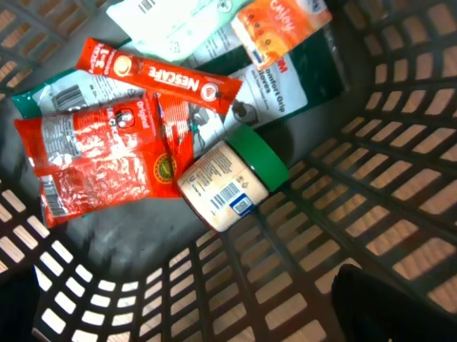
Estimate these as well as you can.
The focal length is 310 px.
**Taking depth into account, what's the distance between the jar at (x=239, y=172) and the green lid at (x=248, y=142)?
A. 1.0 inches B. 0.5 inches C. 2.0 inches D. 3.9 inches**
A.

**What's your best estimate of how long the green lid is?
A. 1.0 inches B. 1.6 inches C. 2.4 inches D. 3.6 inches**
C.

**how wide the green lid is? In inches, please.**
0.9 inches

